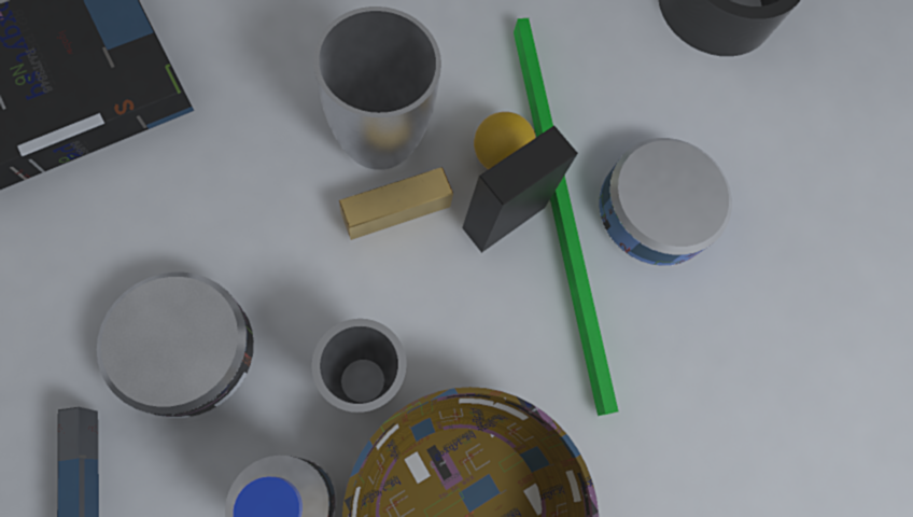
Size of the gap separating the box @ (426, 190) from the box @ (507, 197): 0.7 inches
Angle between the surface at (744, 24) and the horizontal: 90 deg
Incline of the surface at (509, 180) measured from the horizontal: 0 deg
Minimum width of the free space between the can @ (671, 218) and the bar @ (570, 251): 0.9 inches
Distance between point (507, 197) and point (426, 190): 3.3 inches
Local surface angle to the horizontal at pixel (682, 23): 90 deg
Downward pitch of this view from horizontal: 72 deg
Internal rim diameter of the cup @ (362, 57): 2.7 inches
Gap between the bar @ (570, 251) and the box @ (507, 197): 0.2 inches
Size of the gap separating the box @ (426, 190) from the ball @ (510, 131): 1.1 inches
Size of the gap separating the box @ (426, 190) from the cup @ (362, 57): 0.6 inches
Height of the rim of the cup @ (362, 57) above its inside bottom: 3.8 inches
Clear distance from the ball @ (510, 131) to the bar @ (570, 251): 0.3 inches
